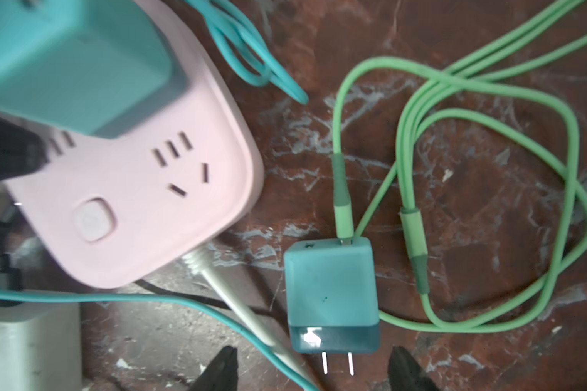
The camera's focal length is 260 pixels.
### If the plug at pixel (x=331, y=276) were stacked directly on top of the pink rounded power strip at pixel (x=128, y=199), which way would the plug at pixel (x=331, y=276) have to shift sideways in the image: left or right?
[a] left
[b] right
a

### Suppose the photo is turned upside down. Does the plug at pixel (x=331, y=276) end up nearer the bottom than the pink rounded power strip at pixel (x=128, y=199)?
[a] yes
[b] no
b

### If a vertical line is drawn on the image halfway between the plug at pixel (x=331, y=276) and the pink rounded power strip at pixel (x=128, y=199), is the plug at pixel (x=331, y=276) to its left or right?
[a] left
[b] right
b

